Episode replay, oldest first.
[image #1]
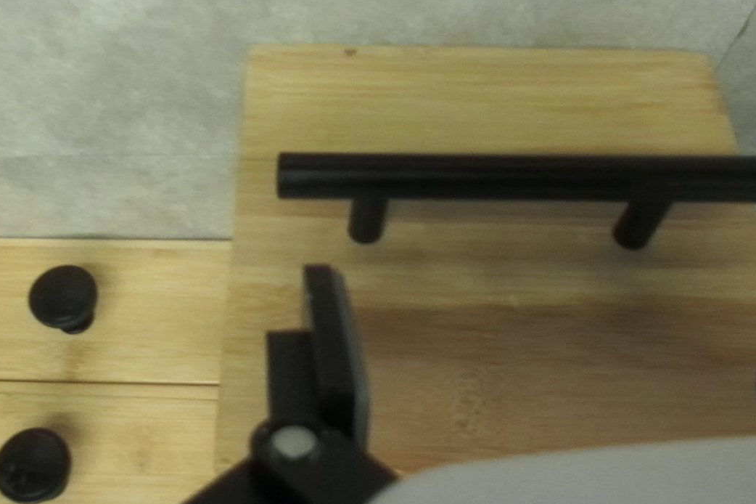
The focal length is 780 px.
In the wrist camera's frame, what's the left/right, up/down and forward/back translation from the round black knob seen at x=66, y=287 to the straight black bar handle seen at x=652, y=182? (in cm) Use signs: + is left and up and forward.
(-19.2, 2.9, -15.1)

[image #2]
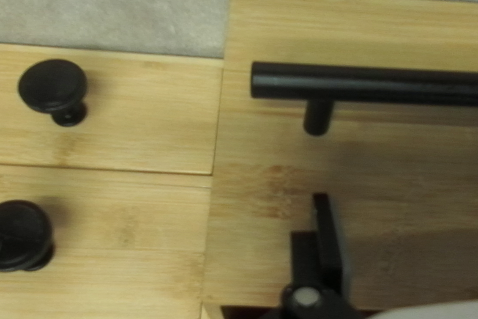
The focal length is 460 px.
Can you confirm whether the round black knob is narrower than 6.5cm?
yep

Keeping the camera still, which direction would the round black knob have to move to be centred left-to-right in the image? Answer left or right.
right

